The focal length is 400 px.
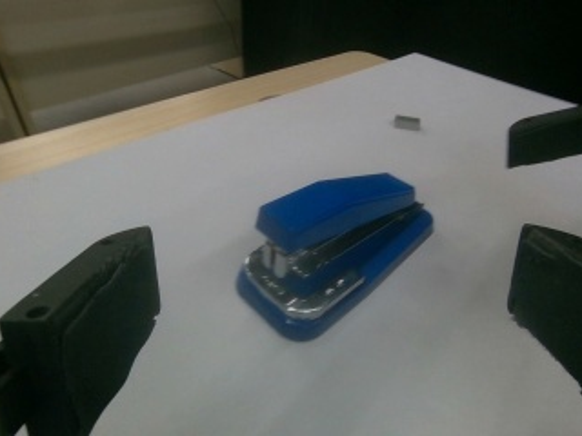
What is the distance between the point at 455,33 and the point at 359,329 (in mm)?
832

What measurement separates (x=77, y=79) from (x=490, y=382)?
58.41 inches

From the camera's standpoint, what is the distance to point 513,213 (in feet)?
0.94

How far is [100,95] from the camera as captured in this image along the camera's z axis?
1392 millimetres

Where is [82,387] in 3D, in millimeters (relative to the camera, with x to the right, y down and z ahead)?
(-34, 28, 65)

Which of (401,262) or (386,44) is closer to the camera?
(401,262)

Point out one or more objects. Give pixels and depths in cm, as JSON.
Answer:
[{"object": "stapler", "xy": [335, 246], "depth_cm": 20.9}]

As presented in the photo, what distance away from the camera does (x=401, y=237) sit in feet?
0.80

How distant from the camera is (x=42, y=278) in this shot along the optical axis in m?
0.21

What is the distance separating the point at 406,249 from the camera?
0.788 feet

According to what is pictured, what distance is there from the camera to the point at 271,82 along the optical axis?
0.51 m

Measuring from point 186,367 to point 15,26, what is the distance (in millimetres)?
1345

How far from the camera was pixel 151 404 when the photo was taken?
6.56 inches

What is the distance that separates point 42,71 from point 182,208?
1.27m

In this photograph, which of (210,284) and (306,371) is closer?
(306,371)

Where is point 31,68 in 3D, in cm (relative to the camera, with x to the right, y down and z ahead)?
(-78.9, -45.7, 119.8)

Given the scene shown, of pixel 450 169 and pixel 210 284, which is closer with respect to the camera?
pixel 210 284

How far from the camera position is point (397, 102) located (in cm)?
42.6
